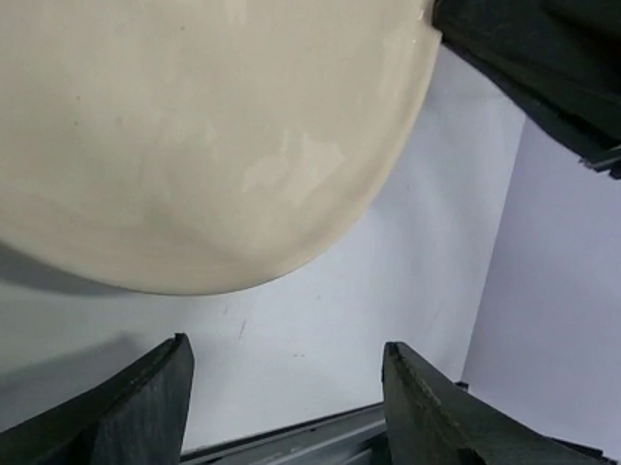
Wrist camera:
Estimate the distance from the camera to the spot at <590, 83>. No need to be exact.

0.19 m.

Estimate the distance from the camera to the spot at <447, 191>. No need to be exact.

0.45 m.

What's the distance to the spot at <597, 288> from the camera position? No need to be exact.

0.70 m.

